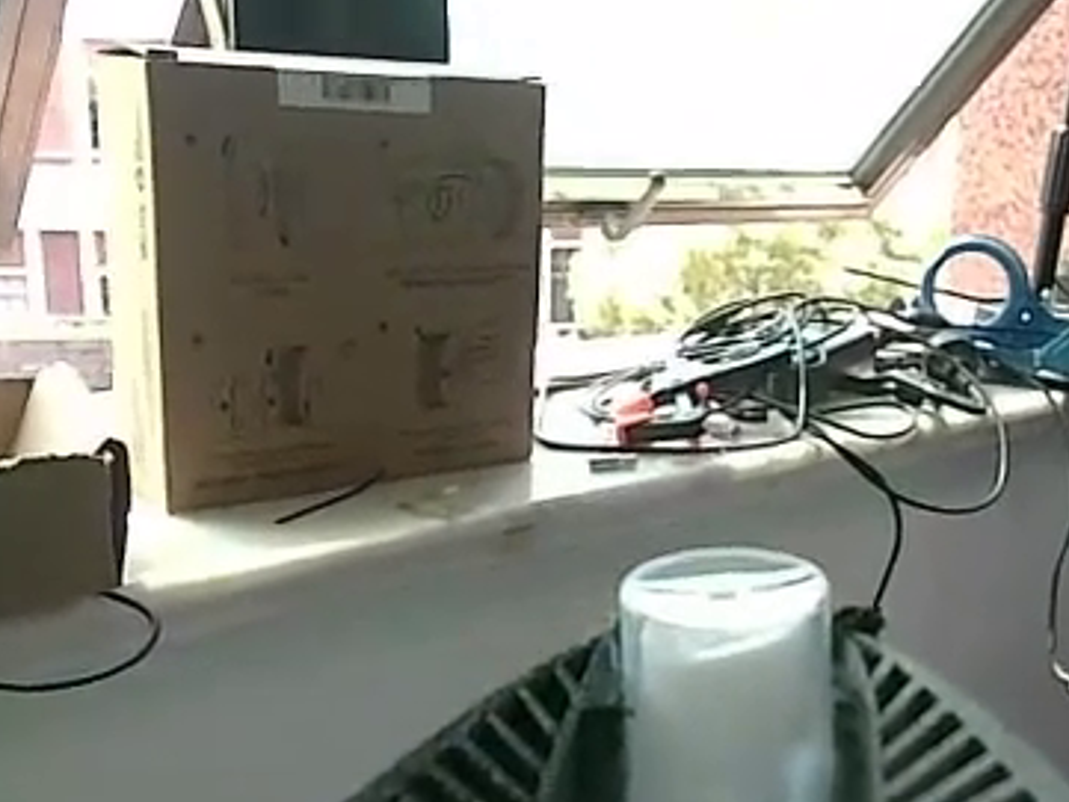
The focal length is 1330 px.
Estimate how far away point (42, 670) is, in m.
0.439
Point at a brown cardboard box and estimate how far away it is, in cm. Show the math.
Pixel: (324, 229)
Edges: (319, 63), (319, 489)
Size in the image = 489 − 63 = 426 px
True size ≈ 18.0 cm
Distance = focal length × true size ÷ size in the image = 1330 × 18.0 ÷ 426 = 56.2 cm
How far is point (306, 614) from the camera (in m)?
0.561
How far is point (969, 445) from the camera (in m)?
0.805
